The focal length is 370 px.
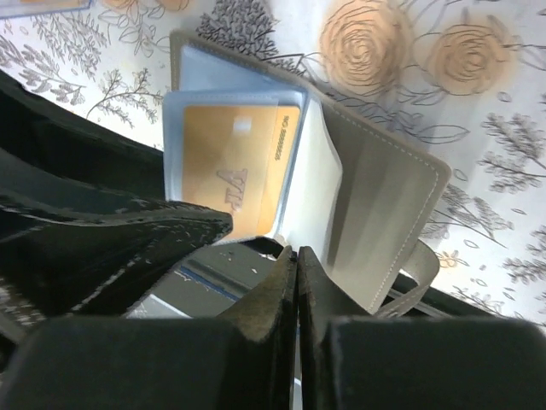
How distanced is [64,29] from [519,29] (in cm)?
25.7

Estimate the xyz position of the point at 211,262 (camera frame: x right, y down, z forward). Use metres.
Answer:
(-0.048, 0.045, 0.291)

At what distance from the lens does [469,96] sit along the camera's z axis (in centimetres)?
14.2

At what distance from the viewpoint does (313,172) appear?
18.8cm

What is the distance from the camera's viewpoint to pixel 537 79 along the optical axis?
127 millimetres

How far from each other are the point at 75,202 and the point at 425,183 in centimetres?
13.7

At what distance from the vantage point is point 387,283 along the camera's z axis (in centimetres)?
19.7

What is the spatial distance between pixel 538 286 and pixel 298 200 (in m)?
0.125

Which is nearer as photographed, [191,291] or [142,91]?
[142,91]

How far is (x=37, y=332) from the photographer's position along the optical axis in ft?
0.116

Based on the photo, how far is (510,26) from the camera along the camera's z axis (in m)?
0.124

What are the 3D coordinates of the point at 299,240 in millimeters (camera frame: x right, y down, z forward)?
(16, 21, 215)

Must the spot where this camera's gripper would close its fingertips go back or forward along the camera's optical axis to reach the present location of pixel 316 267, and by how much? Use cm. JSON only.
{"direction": "back", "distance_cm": 3.3}

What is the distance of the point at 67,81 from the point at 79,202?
20.1 centimetres

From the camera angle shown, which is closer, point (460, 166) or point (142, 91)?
point (460, 166)

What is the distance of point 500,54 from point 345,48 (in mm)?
61

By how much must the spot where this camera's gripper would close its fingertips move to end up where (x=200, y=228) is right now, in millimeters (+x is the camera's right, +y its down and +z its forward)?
(-41, -10, 11)

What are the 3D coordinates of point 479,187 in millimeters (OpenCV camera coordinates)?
(91, -8, 156)

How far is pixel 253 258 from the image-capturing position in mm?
262

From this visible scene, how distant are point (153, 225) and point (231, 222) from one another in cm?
4.0

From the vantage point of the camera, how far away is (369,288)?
206mm

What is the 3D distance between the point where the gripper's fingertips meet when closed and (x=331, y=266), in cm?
7.3

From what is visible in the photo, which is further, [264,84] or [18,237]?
[264,84]

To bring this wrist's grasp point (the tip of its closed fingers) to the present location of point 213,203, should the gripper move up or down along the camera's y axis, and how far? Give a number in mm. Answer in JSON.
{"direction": "up", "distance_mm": 21}

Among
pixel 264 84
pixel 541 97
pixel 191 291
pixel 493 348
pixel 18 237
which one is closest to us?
pixel 493 348

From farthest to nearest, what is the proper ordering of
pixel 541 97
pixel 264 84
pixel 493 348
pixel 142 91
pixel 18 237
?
1. pixel 142 91
2. pixel 264 84
3. pixel 541 97
4. pixel 18 237
5. pixel 493 348

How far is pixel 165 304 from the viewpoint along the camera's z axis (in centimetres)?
36.1
